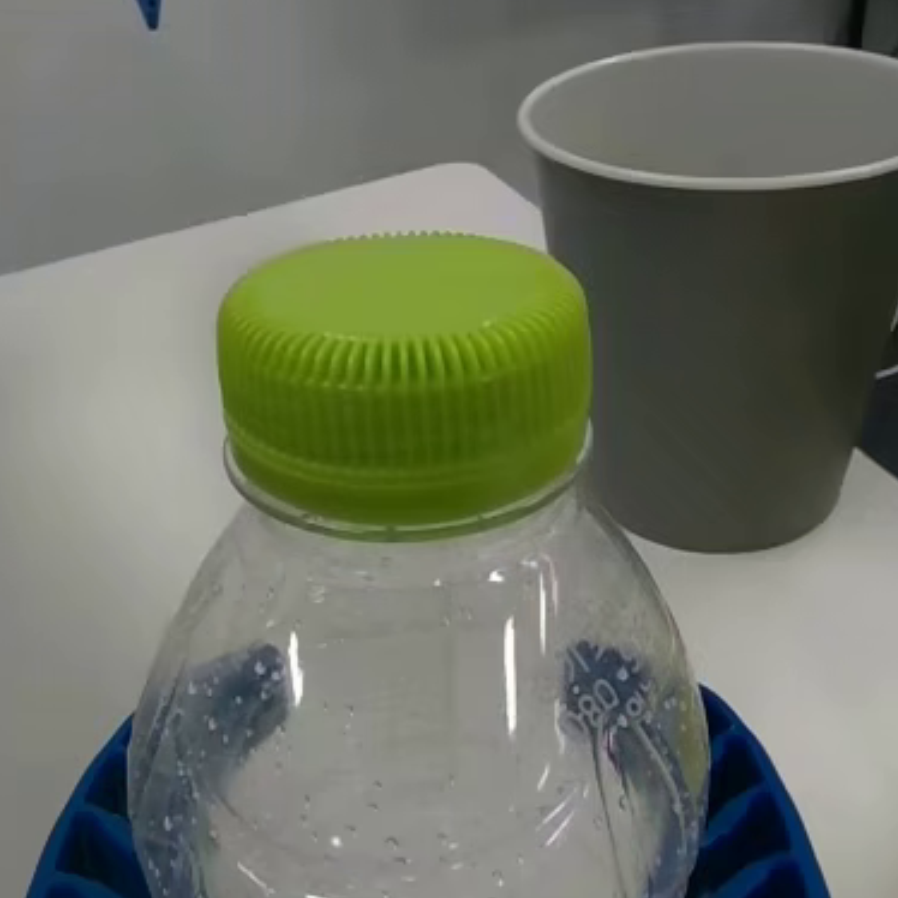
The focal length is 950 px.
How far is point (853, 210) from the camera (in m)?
0.38
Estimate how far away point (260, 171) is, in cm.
183.2
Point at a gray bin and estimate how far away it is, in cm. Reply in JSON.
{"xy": [740, 265], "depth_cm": 39.9}
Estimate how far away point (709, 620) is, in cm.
48.3
